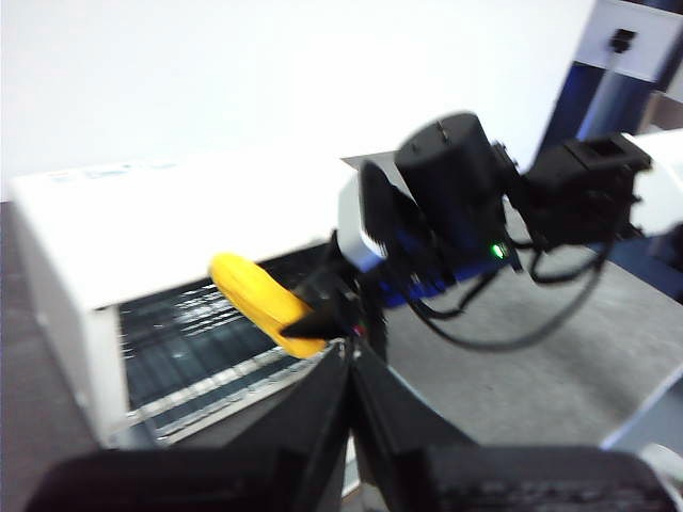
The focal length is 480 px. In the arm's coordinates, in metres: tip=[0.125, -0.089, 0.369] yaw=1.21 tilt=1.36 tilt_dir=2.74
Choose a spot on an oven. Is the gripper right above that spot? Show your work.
Oven: at (161, 213)
Spot straight below the gripper: below the picture
Gap right in the picture ~ -0.151 m
Gap up in the picture ~ 0.315 m
Picture right, in the arm's axes = (cos(yaw), sin(yaw)) = (cos(1.21), sin(1.21)) = (0.353, 0.936)
Picture up, in the arm's axes = (-sin(yaw), cos(yaw)) = (-0.936, 0.353)
Move = gap right * picture right + gap up * picture up = -0.151 * (0.353, 0.936) + 0.315 * (-0.936, 0.353) = (-0.348, -0.030) m
Goal = tip + move = (0.125, -0.089) + (-0.348, -0.030) = (-0.223, -0.119) m
Length of the move = sqrt((-0.348)**2 + (-0.030)**2) = 0.349 m
Lined up (within 0.02 m)? 0.349 >= 0.02, so no
